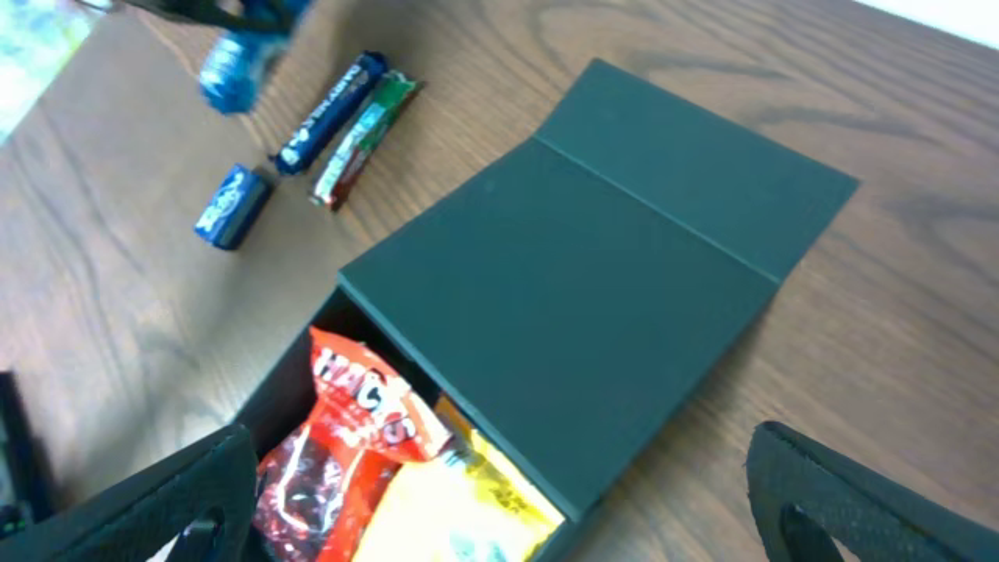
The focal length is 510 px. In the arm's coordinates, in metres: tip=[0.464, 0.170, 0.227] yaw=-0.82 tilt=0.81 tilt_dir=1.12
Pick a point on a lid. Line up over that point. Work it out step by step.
Lid: at (567, 289)
Where the gripper would land: (624, 450)
Gap right in the image ≈ -0.031 m
Gap up in the image ≈ 0.094 m
Image right, in the arm's axes = (cos(yaw), sin(yaw)) = (cos(-0.82), sin(-0.82)) = (0.682, -0.731)
Image up, in the arm's axes = (-sin(yaw), cos(yaw)) = (0.731, 0.682)
Move = gap right × image right + gap up × image up = -0.031 × (0.682, -0.731) + 0.094 × (0.731, 0.682) = (0.048, 0.087) m
New position = tip + move = (0.464, 0.170) + (0.048, 0.087) = (0.512, 0.257) m
Distance to move = √(0.048² + 0.087²) = 0.099 m
Lined up already (within 0.02 m)? 0.099 ≥ 0.02, so no
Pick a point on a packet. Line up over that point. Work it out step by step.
Packet: at (372, 430)
Where the gripper would land: (624, 450)
Gap right in the image ≈ -0.151 m
Gap up in the image ≈ 0.011 m
Image right, in the arm's axes = (cos(yaw), sin(yaw)) = (cos(-0.82), sin(-0.82)) = (0.682, -0.731)
Image up, in the arm's axes = (-sin(yaw), cos(yaw)) = (0.731, 0.682)
Move = gap right × image right + gap up × image up = -0.151 × (0.682, -0.731) + 0.011 × (0.731, 0.682) = (-0.095, 0.118) m
New position = tip + move = (0.464, 0.170) + (-0.095, 0.118) = (0.369, 0.288) m
Distance to move = √((-0.095)² + 0.118²) = 0.151 m
Lined up already (within 0.02 m)? 0.151 ≥ 0.02, so no
